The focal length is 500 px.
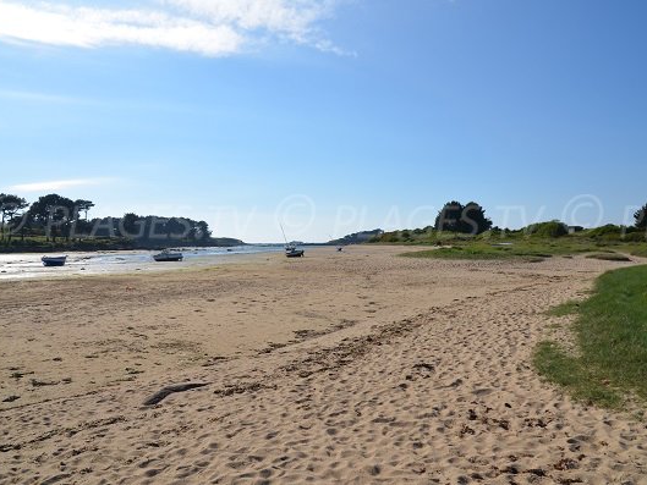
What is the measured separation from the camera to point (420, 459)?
6.08 m

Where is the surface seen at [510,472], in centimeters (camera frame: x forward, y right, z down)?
(565, 212, 261)

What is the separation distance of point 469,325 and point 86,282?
89.1 feet

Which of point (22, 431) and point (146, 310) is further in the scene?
point (146, 310)

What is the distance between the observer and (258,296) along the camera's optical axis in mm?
24935

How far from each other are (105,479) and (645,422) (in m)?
7.07

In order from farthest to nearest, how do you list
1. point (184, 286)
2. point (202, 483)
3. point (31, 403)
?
point (184, 286), point (31, 403), point (202, 483)

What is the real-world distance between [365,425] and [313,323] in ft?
35.0

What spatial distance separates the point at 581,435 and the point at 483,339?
7008 mm

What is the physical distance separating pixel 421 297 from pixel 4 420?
63.8 ft

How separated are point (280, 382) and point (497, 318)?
379 inches

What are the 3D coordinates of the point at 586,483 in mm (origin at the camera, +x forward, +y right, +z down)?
(5309, 2806, 2573)

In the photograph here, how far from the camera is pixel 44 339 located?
14.8 metres

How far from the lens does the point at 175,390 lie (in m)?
9.76

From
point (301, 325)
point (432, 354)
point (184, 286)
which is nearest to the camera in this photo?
point (432, 354)

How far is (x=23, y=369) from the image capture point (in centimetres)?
1157

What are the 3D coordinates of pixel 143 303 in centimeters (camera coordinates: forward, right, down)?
(2248, -802, 274)

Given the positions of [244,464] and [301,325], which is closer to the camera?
[244,464]

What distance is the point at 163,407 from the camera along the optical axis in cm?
874

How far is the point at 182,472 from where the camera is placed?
236 inches

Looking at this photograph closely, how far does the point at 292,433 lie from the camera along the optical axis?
717 cm

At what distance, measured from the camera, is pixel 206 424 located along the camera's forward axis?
25.3ft

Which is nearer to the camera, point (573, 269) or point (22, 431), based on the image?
point (22, 431)
